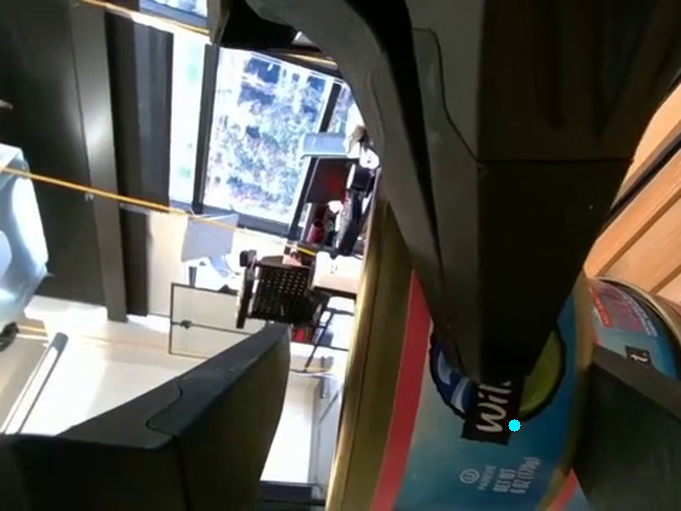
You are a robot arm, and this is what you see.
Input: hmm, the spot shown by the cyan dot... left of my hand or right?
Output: right
